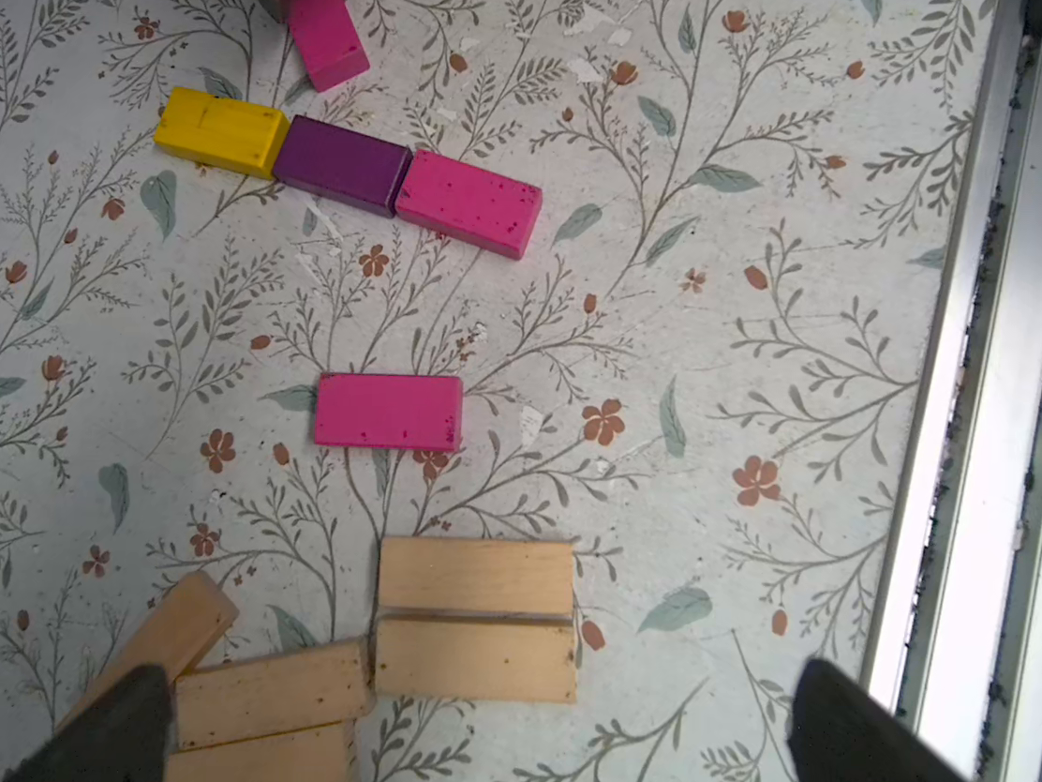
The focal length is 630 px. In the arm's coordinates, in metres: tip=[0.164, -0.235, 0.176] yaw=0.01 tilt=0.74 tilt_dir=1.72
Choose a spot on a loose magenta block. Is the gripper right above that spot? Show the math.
Loose magenta block: at (388, 413)
Spot straight below the gripper: (526, 588)
Offset right in the picture ~ -0.054 m
Offset up in the picture ~ 0.064 m
Picture right, in the arm's axes = (cos(yaw), sin(yaw)) = (cos(0.01), sin(0.01)) = (1.000, 0.010)
Picture up, in the arm's axes = (-sin(yaw), cos(yaw)) = (-0.010, 1.000)
Move = offset right * picture right + offset up * picture up = -0.054 * (1.000, 0.010) + 0.064 * (-0.010, 1.000) = (-0.055, 0.063) m
Target = tip + move = (0.164, -0.235) + (-0.055, 0.063) = (0.109, -0.172) m
Distance to move = sqrt((-0.055)**2 + 0.063**2) = 0.084 m
Lined up (within 0.02 m)? 0.084 >= 0.02, so no
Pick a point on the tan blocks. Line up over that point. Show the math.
Tan blocks: at (473, 632)
Spot straight below the gripper: (526, 588)
Offset right in the picture ~ -0.020 m
Offset up in the picture ~ -0.015 m
Picture right, in the arm's axes = (cos(yaw), sin(yaw)) = (cos(0.01), sin(0.01)) = (1.000, 0.010)
Picture up, in the arm's axes = (-sin(yaw), cos(yaw)) = (-0.010, 1.000)
Move = offset right * picture right + offset up * picture up = -0.020 * (1.000, 0.010) + (-0.015) * (-0.010, 1.000) = (-0.020, -0.015) m
Target = tip + move = (0.164, -0.235) + (-0.020, -0.015) = (0.144, -0.250) m
Distance to move = sqrt((-0.020)**2 + (-0.015)**2) = 0.025 m
Lined up before moving (within 0.02 m)? 0.025 >= 0.02, so no
